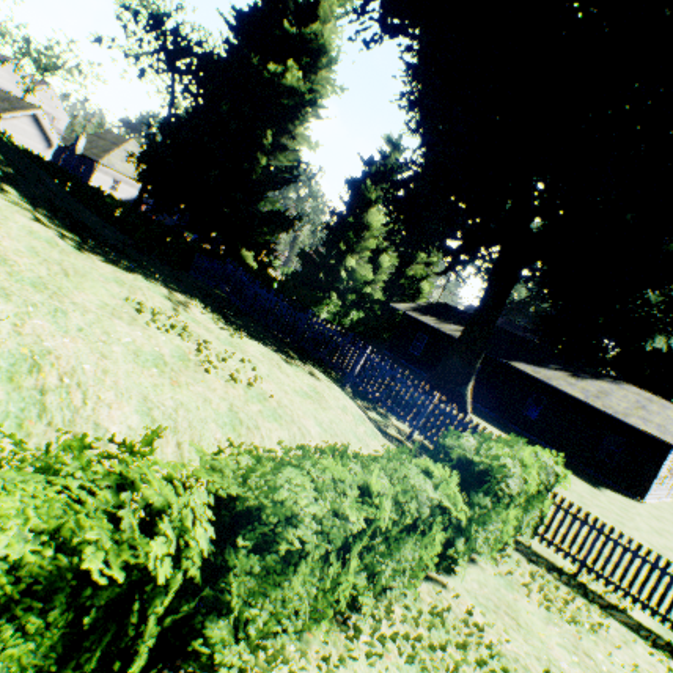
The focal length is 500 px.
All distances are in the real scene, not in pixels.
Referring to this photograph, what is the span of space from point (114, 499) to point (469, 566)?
7359mm

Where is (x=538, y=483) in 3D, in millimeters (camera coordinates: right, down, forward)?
(4148, 2999, 9952)

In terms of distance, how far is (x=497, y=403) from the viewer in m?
32.4

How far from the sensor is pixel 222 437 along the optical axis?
7.33m

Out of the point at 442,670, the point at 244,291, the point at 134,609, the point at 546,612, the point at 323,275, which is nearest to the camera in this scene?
the point at 134,609

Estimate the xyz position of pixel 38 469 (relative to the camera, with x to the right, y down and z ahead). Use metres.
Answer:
(-1.94, 0.88, 3.47)

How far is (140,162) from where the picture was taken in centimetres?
3718

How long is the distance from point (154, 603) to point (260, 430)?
14.9 ft

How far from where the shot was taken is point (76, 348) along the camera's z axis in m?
6.59

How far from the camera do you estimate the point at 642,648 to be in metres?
8.76

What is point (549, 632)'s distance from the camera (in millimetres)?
7821

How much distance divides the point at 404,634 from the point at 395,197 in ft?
90.9

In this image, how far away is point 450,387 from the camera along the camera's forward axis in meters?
27.7

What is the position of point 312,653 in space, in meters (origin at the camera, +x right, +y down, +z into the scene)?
(-0.23, 3.27, 5.22)

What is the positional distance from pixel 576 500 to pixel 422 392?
9.90 m

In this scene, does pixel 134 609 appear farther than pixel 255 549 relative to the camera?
No

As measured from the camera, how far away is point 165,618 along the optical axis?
12.7 ft

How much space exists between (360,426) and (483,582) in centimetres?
452

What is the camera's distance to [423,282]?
177ft

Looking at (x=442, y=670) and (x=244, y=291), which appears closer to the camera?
(x=442, y=670)

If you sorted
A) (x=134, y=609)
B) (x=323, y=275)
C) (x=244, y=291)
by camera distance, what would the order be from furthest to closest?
(x=323, y=275), (x=244, y=291), (x=134, y=609)

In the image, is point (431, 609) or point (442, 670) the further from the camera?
point (431, 609)

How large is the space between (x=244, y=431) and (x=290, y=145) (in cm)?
3466
